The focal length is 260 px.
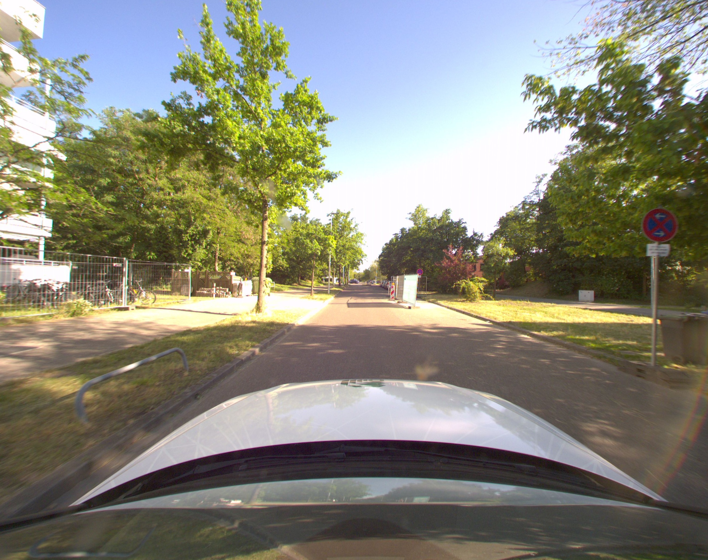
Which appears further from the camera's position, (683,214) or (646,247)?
(646,247)

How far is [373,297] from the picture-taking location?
78.0 ft

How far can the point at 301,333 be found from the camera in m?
7.82

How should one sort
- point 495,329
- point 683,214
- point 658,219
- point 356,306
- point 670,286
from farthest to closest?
point 670,286
point 356,306
point 495,329
point 683,214
point 658,219

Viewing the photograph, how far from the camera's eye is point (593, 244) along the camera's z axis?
23.6 ft

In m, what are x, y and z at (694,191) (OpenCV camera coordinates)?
(5.83, -1.48, 4.60)

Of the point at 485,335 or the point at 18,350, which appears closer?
the point at 18,350

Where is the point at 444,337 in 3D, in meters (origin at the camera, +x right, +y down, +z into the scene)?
(2.35, 1.61, 7.31)

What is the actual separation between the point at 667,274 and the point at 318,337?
98.8 ft

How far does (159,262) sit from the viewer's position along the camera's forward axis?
20297 millimetres

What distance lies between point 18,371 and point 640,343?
12365 mm

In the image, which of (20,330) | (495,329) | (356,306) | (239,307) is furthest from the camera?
(356,306)

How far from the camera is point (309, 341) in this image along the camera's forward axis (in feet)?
22.8

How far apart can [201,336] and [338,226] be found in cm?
2818

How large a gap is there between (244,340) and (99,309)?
270 inches

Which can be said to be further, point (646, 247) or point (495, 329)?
point (495, 329)

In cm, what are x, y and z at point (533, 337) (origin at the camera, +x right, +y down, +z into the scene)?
(514, 171, 782)

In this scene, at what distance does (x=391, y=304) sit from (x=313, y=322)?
8075mm

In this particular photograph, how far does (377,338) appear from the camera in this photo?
23.6 feet

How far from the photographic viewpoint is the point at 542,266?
89.3 ft

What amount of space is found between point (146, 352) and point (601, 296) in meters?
30.9

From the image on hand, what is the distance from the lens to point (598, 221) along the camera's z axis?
691 cm

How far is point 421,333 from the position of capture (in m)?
7.70
